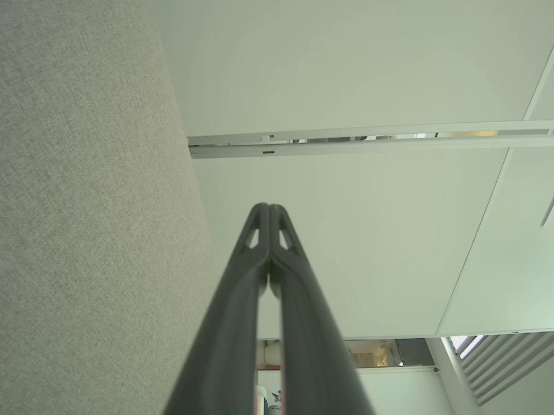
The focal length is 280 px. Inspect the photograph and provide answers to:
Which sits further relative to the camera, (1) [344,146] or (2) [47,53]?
(1) [344,146]

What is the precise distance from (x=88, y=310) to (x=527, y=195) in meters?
1.168

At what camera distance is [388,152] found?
84.6 cm

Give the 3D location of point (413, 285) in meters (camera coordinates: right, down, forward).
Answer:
(0.542, 0.311, 1.153)

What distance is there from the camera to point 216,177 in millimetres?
917

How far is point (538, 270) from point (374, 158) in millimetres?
798

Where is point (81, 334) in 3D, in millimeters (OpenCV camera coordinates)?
(-147, 96, 200)

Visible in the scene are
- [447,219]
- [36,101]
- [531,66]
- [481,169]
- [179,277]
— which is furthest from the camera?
[447,219]

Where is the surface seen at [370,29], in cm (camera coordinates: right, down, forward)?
(22.3, -42.8, 66.2)

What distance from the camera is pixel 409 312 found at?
1236 mm

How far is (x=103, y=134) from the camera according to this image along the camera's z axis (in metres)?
0.221

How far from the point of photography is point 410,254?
3.493 ft

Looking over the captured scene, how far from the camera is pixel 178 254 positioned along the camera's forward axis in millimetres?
376

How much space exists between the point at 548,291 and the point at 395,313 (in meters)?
0.579

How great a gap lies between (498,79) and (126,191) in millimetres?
892

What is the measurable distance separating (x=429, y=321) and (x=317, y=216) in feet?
2.475

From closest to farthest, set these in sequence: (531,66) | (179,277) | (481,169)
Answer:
(179,277)
(531,66)
(481,169)

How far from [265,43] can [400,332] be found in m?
1.296

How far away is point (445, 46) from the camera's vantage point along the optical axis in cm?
67.4

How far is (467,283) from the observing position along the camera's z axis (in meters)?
1.125

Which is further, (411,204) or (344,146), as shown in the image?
(411,204)

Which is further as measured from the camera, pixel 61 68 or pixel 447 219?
pixel 447 219

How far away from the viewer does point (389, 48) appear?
68.5cm
